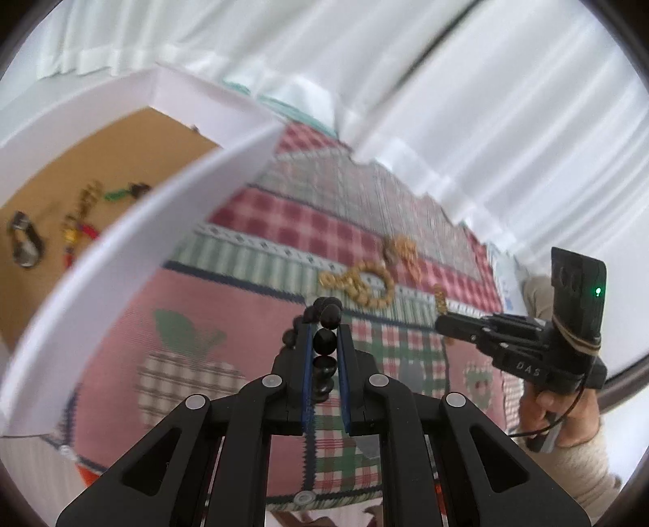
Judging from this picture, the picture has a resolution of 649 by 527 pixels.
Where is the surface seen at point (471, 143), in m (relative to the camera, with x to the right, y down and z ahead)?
(0.369, -0.311, 0.485)

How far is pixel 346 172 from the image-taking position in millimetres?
509

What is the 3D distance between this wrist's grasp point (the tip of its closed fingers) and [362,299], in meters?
0.22

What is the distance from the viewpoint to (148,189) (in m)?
0.26

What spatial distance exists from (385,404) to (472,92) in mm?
655

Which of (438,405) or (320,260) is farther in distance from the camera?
(320,260)

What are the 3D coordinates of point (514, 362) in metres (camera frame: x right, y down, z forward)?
(0.149, 0.073, 0.143)

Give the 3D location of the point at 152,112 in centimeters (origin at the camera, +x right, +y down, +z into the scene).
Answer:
(-32.9, -30.3, 32.9)

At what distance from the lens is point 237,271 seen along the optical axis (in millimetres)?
281

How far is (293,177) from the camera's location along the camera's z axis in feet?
1.36

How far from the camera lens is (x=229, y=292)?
0.26 meters

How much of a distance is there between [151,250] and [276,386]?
19.3cm

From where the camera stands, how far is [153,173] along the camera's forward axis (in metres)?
0.28

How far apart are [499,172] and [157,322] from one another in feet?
2.57

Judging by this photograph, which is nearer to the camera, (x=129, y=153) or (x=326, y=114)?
(x=129, y=153)

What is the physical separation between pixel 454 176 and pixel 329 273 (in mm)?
532

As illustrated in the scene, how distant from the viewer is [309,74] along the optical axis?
0.48 meters

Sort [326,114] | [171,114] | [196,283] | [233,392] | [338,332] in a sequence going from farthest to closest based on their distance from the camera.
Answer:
1. [326,114]
2. [171,114]
3. [196,283]
4. [233,392]
5. [338,332]

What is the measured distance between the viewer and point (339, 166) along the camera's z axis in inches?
20.04

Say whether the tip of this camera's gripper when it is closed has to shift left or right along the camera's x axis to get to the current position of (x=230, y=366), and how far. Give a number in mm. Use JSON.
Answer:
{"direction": "left", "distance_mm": 92}

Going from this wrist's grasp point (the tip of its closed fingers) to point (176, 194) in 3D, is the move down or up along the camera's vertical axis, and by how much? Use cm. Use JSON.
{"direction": "up", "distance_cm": 9.7}

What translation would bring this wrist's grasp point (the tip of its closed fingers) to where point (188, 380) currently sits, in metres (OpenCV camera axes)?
(-0.127, 0.072, 0.065)

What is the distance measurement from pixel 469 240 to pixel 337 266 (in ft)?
1.78

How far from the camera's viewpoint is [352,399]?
2.90 inches

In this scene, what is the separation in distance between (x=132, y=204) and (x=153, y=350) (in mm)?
185

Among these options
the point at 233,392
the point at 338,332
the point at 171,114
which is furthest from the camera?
the point at 171,114
